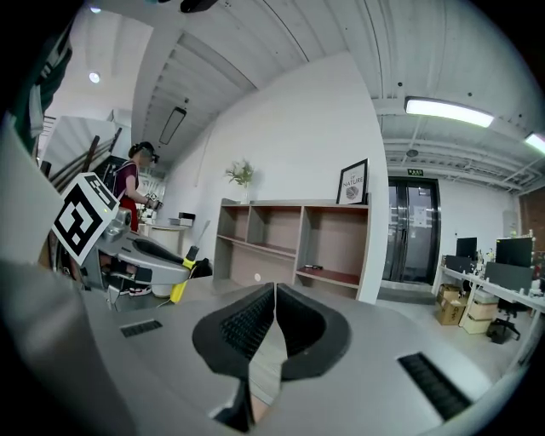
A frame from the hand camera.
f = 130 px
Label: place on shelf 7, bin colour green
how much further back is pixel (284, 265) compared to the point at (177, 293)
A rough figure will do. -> roughly 56 cm
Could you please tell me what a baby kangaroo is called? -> A baby kangaroo is called a joey.
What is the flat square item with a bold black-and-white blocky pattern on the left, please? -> It is a printed visual marker, like those used for camera tracking.
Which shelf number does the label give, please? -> Shelf 7.
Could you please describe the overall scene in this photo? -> This is a wide, fisheye view of a bright indoor workspace with white walls and a white ceiling. A gripper's dark jaws are in the foreground over a grey surface, with an open shelving unit behind them. A person stands on the left, and desks with monitors are on the right.
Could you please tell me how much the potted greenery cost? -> I can't tell its price from a photo.
